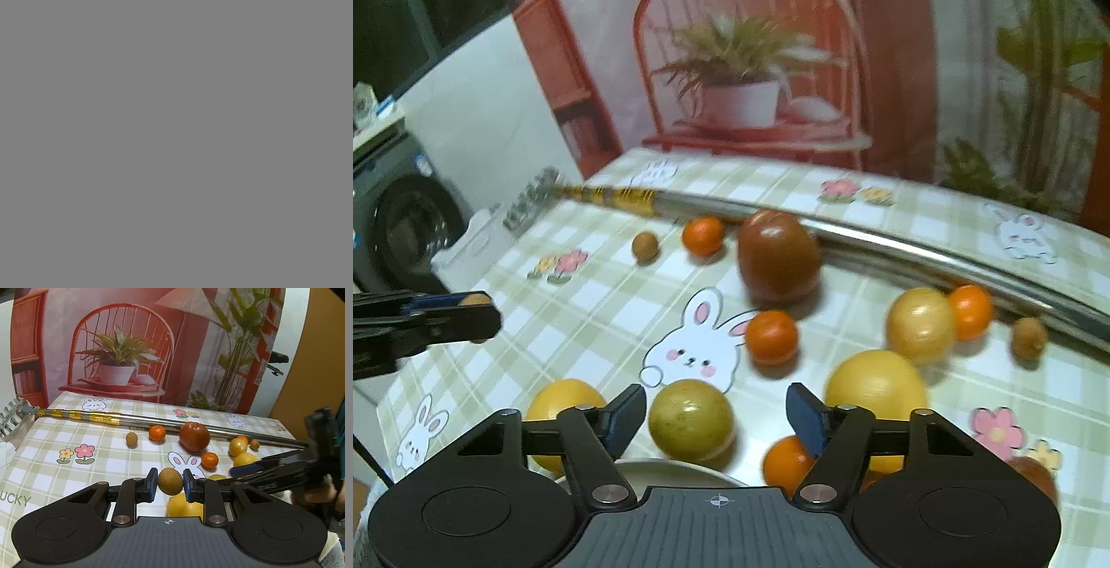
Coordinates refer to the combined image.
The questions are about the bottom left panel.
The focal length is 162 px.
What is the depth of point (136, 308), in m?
0.430
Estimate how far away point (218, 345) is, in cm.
57.4
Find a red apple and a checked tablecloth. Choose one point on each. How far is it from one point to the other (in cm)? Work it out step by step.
Red apple: pixel (194, 439), depth ≈ 32.5 cm
Checked tablecloth: pixel (64, 482), depth ≈ 21.7 cm
Offset in the image plane ≈ 23.5 cm
Depth offset = 32.5 − 21.7 = 10.8 cm
Straight-line distance = √(offset in the image plane² + depth offset²) = √(23.5² + 10.8²) = 25.9 cm
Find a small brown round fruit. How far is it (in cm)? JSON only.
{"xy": [170, 481], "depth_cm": 13.6}
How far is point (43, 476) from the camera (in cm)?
20.8
